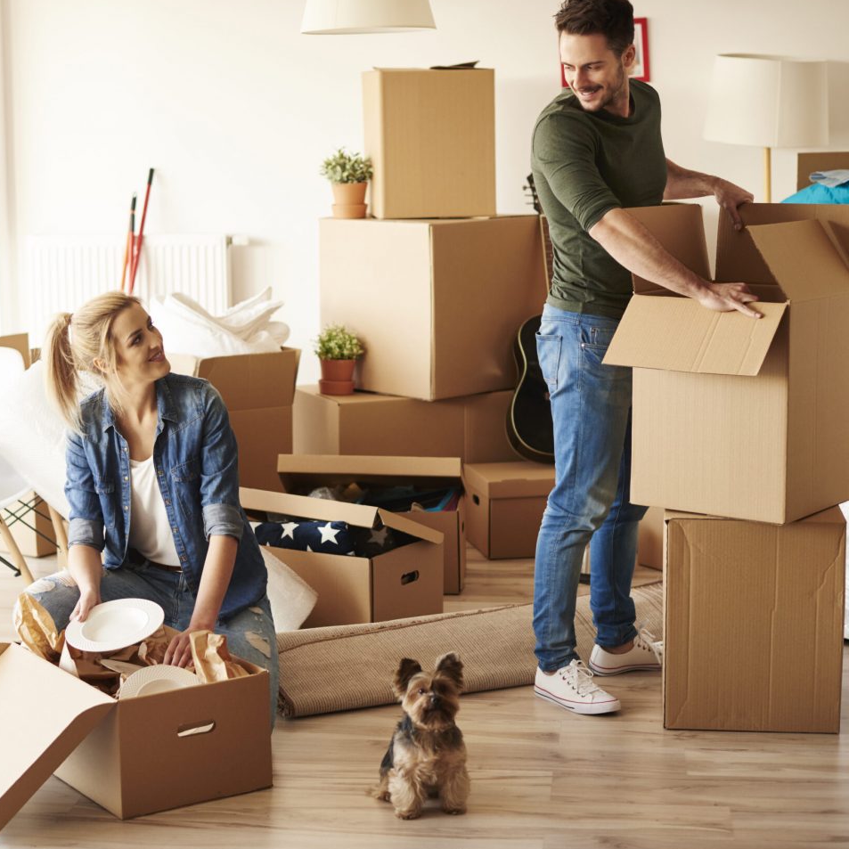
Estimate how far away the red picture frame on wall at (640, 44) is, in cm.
441.0
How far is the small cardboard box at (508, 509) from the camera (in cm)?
367.4
